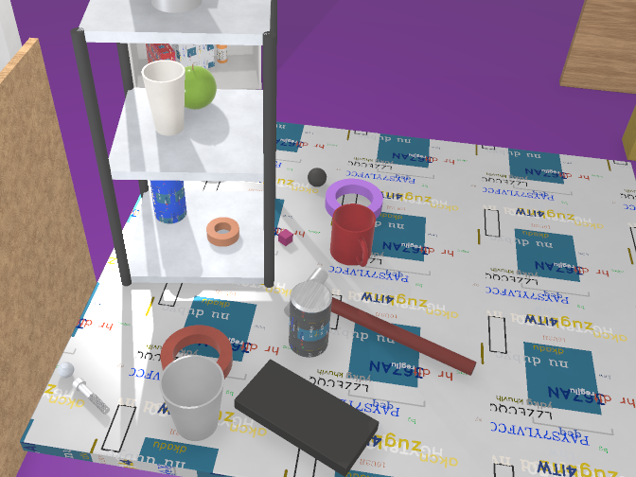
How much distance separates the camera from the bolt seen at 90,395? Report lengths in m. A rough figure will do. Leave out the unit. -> 1.1
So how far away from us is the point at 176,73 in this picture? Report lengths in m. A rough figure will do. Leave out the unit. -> 1.2
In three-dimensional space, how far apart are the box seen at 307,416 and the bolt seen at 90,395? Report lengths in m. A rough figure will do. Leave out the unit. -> 0.3
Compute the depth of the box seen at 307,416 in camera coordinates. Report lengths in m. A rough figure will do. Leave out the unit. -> 1.1
